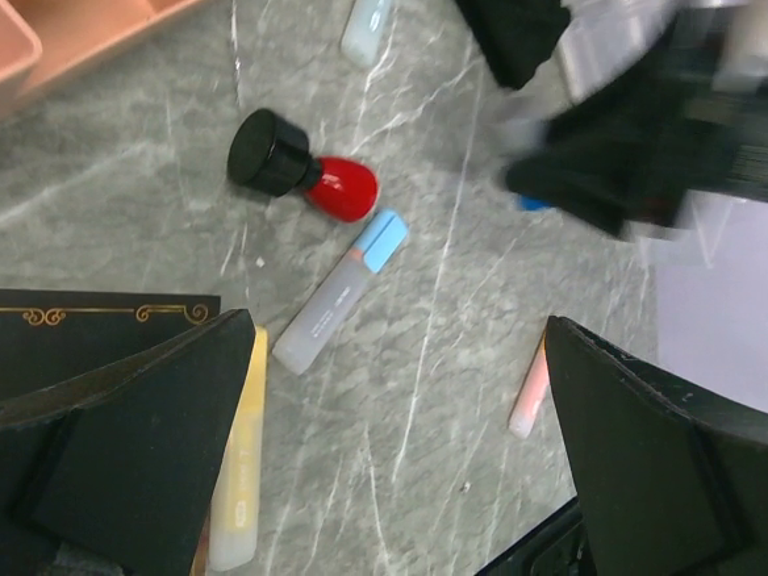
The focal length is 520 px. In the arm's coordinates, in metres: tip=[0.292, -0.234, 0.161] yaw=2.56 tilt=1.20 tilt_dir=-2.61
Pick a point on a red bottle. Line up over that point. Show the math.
Red bottle: pixel (314, 180)
Going straight down, the gripper lands at: (182, 319)
Error right in the image ≈ 0.051 m
Error up in the image ≈ 0.073 m
Image right, in the arm's axes = (cos(yaw), sin(yaw)) = (cos(2.56), sin(2.56)) = (-0.836, 0.549)
Image up, in the arm's axes = (-sin(yaw), cos(yaw)) = (-0.549, -0.836)
Move = error right × image right + error up × image up = 0.051 × (-0.836, 0.549) + 0.073 × (-0.549, -0.836) = (-0.083, -0.033) m
New position = tip + move = (0.292, -0.234) + (-0.083, -0.033) = (0.209, -0.267) m
Distance to move = √((-0.083)² + (-0.033)²) = 0.089 m
Lined up already (within 0.02 m)? 0.089 ≥ 0.02, so no
